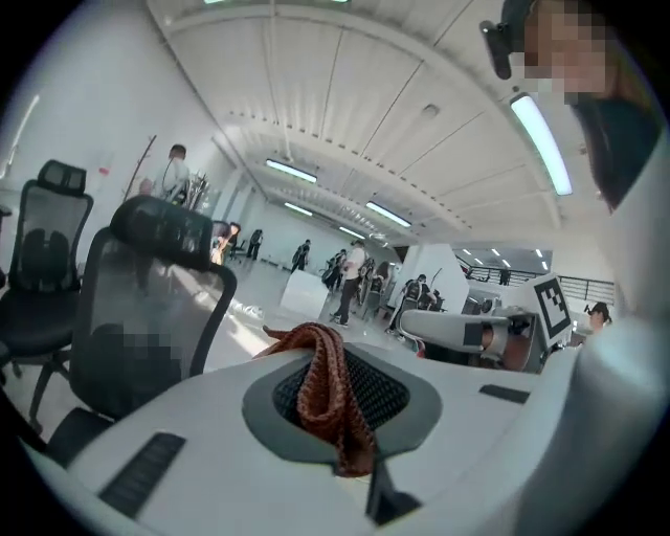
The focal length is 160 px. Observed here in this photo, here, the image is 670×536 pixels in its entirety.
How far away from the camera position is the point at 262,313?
2.219 meters

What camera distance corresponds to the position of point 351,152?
7.787 feet

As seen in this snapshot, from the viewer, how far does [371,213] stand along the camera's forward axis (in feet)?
14.739

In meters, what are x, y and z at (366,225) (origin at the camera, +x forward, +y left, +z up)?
(4.909, -1.047, 1.329)

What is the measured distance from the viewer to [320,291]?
3017mm

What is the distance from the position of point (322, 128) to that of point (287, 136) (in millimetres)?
674

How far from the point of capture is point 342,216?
4.844m

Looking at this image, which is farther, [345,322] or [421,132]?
[345,322]

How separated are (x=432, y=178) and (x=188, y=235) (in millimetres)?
3055

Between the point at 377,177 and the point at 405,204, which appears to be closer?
the point at 377,177

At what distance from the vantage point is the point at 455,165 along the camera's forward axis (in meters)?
1.667

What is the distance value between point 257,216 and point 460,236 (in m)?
5.731

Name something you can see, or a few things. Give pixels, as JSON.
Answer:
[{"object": "rust-brown knitted cloth", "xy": [333, 394]}]

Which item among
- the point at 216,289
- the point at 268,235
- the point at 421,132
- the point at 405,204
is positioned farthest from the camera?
the point at 268,235

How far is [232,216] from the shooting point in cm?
434.9

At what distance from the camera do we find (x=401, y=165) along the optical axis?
87.72 inches

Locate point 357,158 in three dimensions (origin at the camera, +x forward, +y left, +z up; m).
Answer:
(2.417, -0.405, 1.884)

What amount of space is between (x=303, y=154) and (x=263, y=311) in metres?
3.128
